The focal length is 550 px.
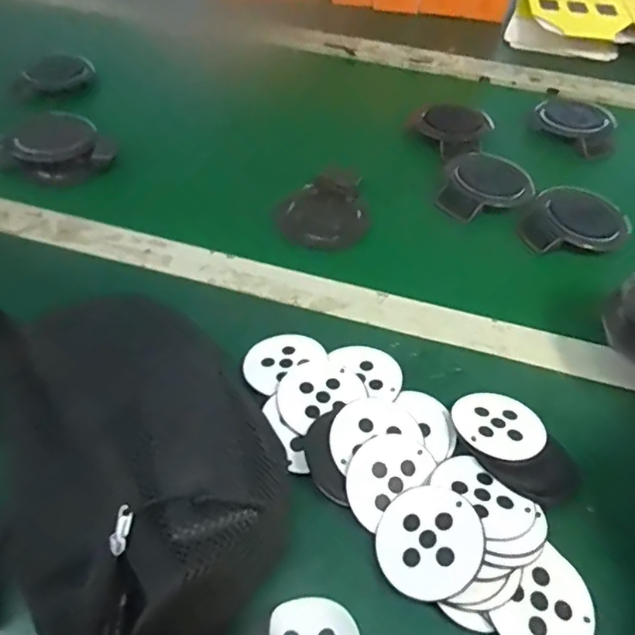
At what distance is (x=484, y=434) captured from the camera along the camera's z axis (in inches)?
14.38

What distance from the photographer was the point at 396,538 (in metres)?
0.324

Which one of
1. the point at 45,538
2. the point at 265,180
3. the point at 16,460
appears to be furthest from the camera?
the point at 265,180

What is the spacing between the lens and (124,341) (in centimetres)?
35.1

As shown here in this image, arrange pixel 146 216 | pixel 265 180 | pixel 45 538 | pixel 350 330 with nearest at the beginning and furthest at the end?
pixel 45 538 < pixel 350 330 < pixel 146 216 < pixel 265 180

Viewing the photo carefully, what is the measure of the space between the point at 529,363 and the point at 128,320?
0.967 feet

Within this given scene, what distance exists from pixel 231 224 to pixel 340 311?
349 millimetres

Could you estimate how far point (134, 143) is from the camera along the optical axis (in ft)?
2.166

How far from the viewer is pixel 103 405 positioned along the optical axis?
0.314 m

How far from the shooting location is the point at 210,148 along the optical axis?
2.340 ft

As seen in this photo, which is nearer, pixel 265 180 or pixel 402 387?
pixel 402 387

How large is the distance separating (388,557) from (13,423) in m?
0.232

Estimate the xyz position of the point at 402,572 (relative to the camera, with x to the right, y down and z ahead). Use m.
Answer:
(0.048, 0.145, 0.312)

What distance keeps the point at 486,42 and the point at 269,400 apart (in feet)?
2.307

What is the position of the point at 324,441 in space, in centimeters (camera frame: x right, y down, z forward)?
(0.4, 8.0, 35.6)

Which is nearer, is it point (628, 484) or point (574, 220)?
point (628, 484)

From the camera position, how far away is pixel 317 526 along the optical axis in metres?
0.329

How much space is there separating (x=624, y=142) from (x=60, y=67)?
0.690 meters

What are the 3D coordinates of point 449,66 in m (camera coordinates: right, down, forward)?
(0.171, -0.325, 0.708)

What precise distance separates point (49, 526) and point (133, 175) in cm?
48.1

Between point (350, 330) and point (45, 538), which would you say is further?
point (350, 330)

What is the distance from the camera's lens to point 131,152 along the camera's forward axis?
657 millimetres

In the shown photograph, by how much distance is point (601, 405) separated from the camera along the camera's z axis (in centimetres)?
38.7
